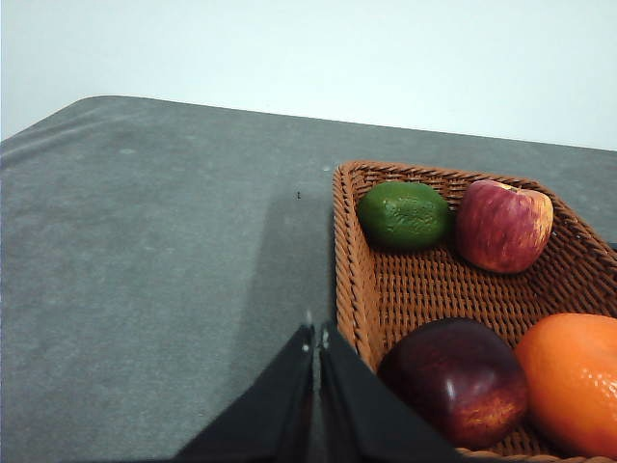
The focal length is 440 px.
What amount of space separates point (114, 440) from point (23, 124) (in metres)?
0.702

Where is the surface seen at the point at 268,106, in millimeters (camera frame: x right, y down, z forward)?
(-85, -202, 714)

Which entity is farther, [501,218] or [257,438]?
[501,218]

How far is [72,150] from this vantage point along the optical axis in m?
0.508

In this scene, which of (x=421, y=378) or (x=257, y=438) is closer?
(x=257, y=438)

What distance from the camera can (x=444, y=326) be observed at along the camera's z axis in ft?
0.718

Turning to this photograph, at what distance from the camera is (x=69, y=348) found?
10.36 inches

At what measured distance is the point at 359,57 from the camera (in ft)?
2.205

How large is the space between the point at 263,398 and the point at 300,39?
25.84 inches

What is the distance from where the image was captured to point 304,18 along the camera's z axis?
25.37 inches

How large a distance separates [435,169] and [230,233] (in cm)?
19.8

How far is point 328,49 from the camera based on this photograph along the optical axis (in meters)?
0.666

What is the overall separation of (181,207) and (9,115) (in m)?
0.507

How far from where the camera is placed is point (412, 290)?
333 mm

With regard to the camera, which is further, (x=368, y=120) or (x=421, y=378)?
(x=368, y=120)

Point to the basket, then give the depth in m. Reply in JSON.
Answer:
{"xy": [348, 251], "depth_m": 0.276}

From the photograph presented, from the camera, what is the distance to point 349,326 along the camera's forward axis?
21.5cm

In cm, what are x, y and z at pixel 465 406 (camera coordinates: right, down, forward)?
(6.2, 7.6, 18.9)
